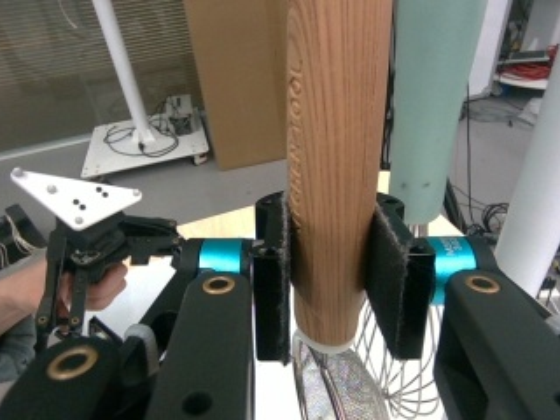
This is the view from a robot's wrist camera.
The surface at 62,167 is farther from the camera than the surface at 67,319 by 1.883m.
Of the surface at 350,42 and the surface at 63,107, the more remote from the camera is the surface at 63,107.
When the surface at 515,247 and the surface at 37,203 are compared by camera distance, the farther is the surface at 37,203.
The distance from the camera to the surface at 317,181 is 0.086m.
